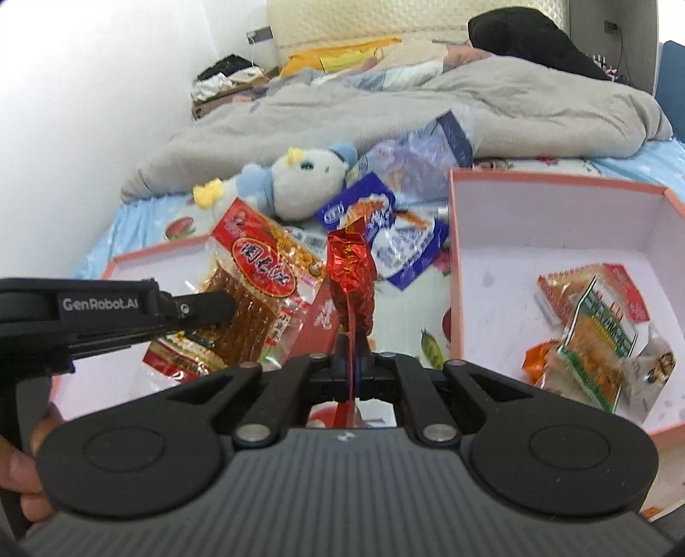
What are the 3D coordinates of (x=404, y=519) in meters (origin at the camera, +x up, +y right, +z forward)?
(-0.037, 0.008, 0.035)

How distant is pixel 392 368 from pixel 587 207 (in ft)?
1.261

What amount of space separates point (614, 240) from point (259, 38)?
2150 mm

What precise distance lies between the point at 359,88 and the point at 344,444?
39.30 inches

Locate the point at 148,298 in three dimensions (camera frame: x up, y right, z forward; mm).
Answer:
(-13, -77, 106)

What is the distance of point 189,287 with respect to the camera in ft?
1.479

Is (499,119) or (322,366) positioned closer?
(322,366)

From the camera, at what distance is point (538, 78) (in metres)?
0.629

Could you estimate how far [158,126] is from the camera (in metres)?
1.305

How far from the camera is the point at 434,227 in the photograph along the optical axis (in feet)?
1.334

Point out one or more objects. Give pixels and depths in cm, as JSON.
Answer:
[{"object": "grey blanket", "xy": [384, 110], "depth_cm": 63.8}, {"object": "shiny red foil packet", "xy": [349, 274], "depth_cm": 12.5}, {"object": "red label", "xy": [264, 265], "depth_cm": 20.1}]

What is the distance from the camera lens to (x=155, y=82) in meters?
1.227

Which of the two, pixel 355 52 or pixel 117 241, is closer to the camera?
pixel 117 241

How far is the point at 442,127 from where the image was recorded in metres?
0.426

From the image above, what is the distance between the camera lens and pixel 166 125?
1372mm

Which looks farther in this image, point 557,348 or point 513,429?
point 557,348

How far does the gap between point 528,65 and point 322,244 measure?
767 mm

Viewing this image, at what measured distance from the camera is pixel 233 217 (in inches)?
8.09
